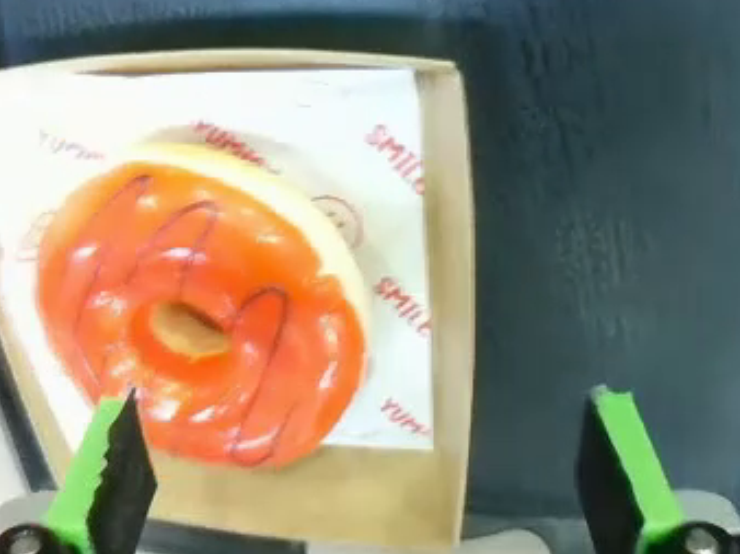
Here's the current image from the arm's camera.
how far away is the donut box at column 454, row 312 from the camera in this shot
[1] 0.62 m
[2] 0.19 m
[3] 0.34 m
2
what is distance between the donut box at column 454, row 312 and the red donut at column 283, row 287
[1] 0.01 m
[2] 0.04 m
[3] 0.02 m
2
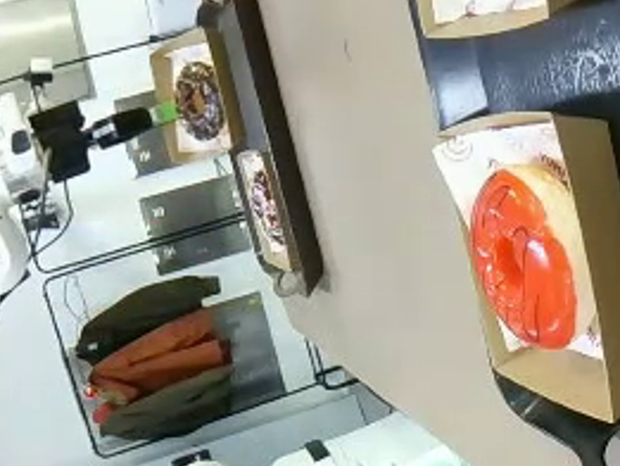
how far away is pixel column 53, row 279 from the camera in this shot
[1] 1.40 m
[2] 4.37 m
[3] 0.80 m
[4] 2.48 m
2
what is distance between pixel column 257, row 319 and pixel column 469, row 279
[1] 4.02 m
[2] 8.68 m
1
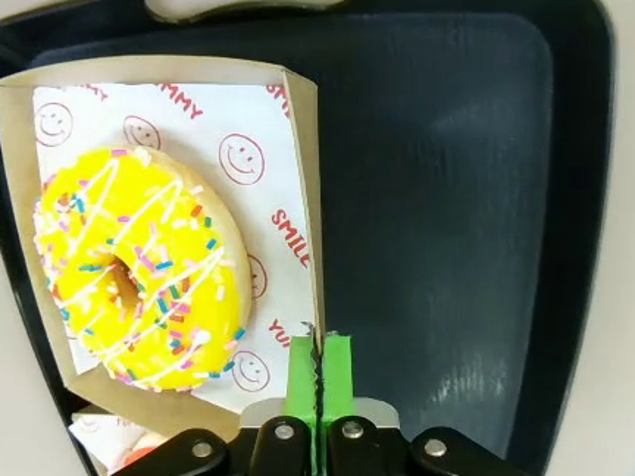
how far away is pixel column 444, row 328 from the camera in this shot
[1] 0.12 m
[2] 0.05 m
[3] 0.26 m
[4] 0.56 m
3
what is distance between pixel column 510, row 52 and pixel column 444, row 328
[1] 0.53 m
[2] 1.06 m
[3] 0.13 m
[4] 0.27 m
3
